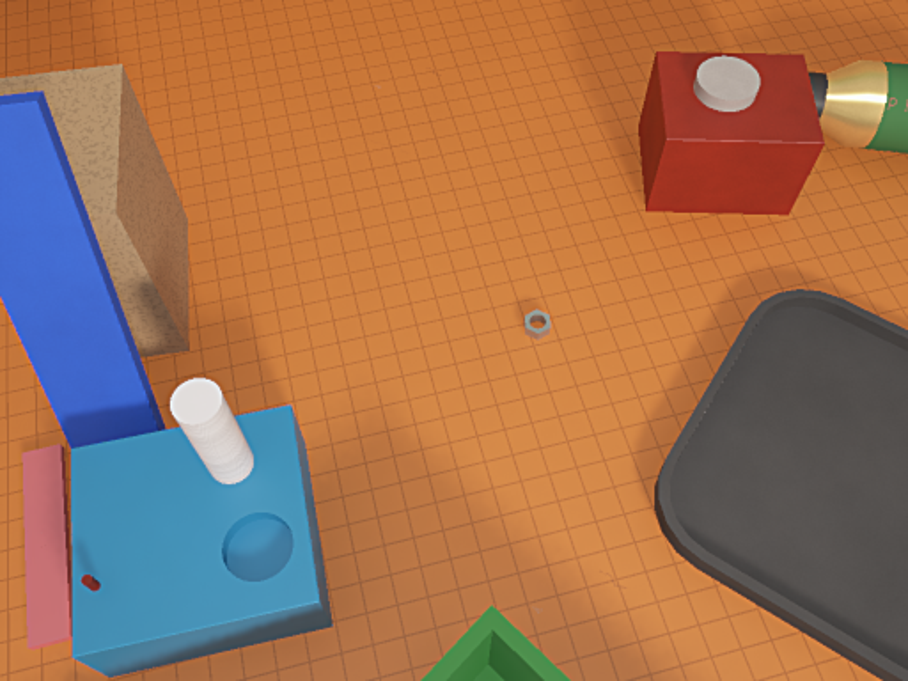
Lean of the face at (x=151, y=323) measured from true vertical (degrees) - 0°
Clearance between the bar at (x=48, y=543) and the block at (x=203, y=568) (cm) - 1.4 cm
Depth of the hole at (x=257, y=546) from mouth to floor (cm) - 0.8 cm
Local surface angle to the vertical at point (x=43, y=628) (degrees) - 90°
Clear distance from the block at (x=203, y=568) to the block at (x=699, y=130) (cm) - 22.9 cm
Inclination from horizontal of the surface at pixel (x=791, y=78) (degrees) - 0°
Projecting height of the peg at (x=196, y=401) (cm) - 5.9 cm
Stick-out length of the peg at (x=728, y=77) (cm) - 0.8 cm
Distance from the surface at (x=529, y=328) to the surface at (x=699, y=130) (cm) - 13.4 cm
